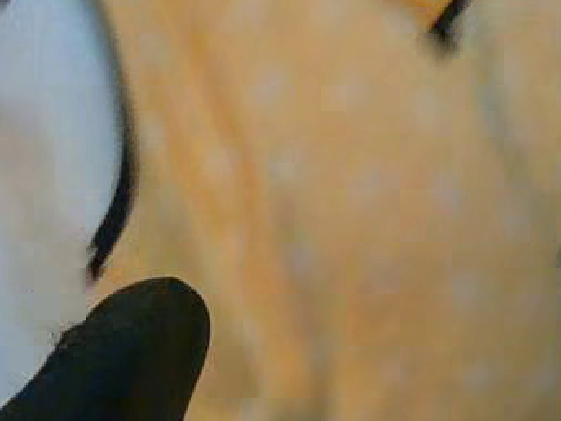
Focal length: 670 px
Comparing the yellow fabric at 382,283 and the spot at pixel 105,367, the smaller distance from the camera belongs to the spot at pixel 105,367.
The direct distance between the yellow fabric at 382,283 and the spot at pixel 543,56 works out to 13.1 cm.
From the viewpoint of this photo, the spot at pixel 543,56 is 26.3 cm away.
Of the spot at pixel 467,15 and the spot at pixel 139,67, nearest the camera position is the spot at pixel 139,67.
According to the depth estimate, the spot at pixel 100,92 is 21.8 cm from the camera.
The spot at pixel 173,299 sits 9.5 cm from the camera.
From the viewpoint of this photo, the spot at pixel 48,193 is 22.7 cm away.
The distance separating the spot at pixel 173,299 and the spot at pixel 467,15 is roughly 20.7 cm.
